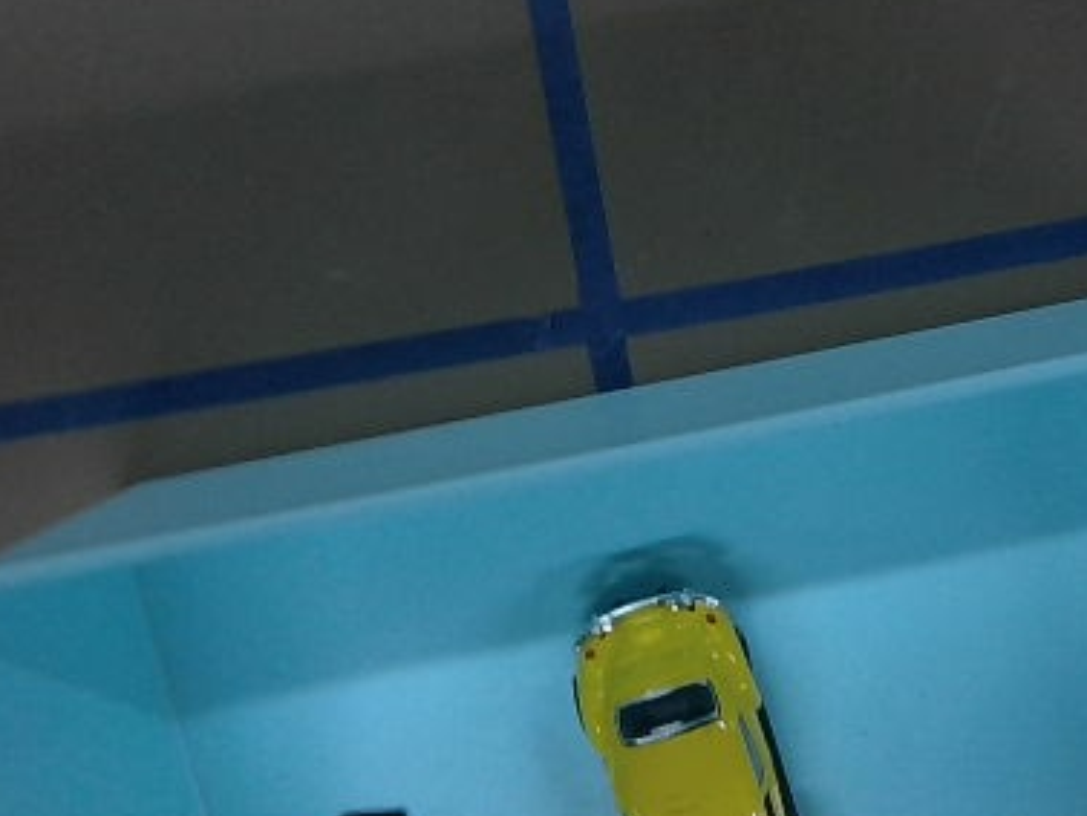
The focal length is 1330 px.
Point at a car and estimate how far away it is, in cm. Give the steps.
Location: (664, 684)
Endpoints: (621, 810), (780, 757)
Span in pixels = sqrt((780 - 621)^2 + (810 - 757)^2) = 168 px
Physical span: about 4.3 cm
Depth = focal length * physical span / span in pixels = 1330 * 4.3 / 168 = 34.0 cm
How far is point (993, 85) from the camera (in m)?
0.356
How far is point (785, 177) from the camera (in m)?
0.358
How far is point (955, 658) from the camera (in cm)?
37.9
